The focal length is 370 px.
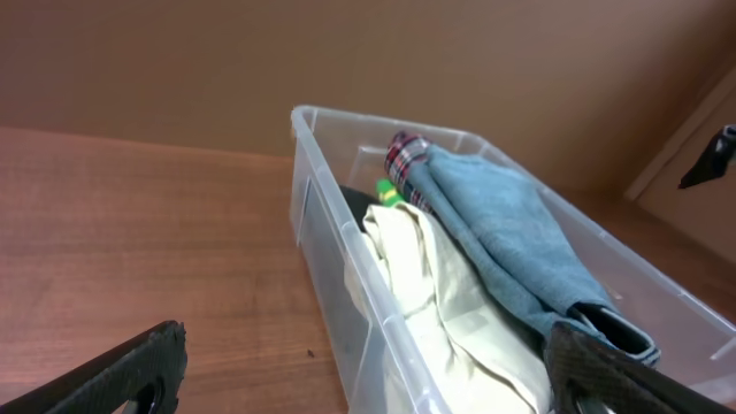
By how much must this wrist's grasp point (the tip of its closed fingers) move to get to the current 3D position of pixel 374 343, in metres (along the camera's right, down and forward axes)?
(0.004, 0.049, 0.134)

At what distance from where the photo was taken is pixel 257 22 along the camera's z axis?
0.484m

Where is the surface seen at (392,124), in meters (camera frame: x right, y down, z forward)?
(0.029, -0.104, 0.466)

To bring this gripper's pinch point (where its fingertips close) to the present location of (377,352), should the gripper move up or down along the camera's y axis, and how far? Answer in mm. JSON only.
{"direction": "down", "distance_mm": 55}

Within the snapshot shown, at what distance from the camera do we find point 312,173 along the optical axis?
0.327 meters

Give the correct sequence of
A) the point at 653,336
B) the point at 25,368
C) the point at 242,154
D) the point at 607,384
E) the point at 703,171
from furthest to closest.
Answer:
the point at 242,154 > the point at 703,171 > the point at 653,336 > the point at 25,368 > the point at 607,384

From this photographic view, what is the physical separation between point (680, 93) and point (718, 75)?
9.1cm

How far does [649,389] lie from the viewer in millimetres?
62

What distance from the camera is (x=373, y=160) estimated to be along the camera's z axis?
472mm

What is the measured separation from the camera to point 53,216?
36.3 centimetres

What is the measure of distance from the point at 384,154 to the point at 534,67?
0.377 m

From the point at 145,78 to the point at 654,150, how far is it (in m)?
1.075

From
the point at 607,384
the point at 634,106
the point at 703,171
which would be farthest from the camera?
the point at 634,106

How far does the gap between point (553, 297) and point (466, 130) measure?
51.2cm

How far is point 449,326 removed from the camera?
25.6 centimetres

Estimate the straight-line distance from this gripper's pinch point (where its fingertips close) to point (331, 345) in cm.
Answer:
24.0

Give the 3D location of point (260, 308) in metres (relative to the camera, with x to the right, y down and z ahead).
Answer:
(-0.099, 0.091, 0.338)

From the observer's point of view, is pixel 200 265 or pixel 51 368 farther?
pixel 200 265

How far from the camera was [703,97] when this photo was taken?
0.838 metres

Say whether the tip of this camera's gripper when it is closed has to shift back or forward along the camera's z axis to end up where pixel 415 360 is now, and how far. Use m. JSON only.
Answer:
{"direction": "forward", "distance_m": 0.074}

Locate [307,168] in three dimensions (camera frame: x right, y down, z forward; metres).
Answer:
(-0.062, -0.040, 0.375)

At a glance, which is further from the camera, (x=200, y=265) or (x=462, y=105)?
(x=462, y=105)

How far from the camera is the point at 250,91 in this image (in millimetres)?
533

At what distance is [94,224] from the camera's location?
36.9cm

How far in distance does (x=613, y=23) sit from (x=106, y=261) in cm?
83.3

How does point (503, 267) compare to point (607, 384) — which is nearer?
point (607, 384)

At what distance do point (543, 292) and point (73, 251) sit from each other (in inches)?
15.40
